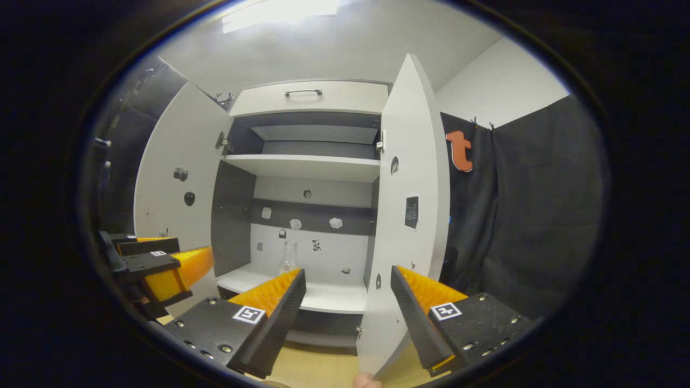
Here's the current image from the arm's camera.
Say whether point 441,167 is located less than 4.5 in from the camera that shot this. No.
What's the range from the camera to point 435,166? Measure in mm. 155 mm.
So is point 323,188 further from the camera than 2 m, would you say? No.
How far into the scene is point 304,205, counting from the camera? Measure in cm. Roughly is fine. 72 cm.
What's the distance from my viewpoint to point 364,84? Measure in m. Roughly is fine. 0.42 m.
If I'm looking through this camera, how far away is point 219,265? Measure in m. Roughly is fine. 0.41 m.
